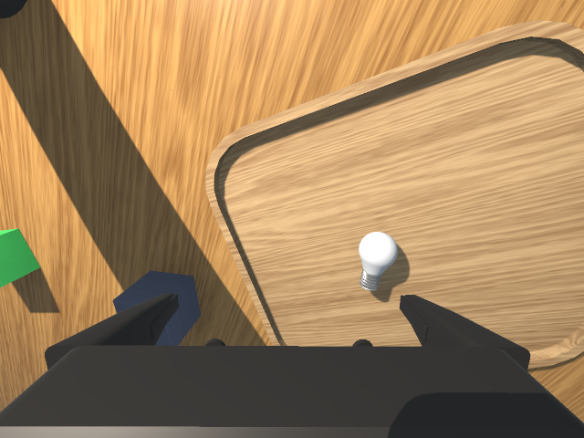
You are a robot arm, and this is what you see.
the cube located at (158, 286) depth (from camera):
239 millimetres
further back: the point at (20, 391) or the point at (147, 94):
the point at (20, 391)
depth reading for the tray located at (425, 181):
176 millimetres
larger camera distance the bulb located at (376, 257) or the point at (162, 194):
the point at (162, 194)
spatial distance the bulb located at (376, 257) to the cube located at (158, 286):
188 millimetres
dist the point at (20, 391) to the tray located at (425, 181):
650 millimetres
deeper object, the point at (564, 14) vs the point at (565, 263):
the point at (565, 263)
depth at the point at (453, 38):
148 millimetres
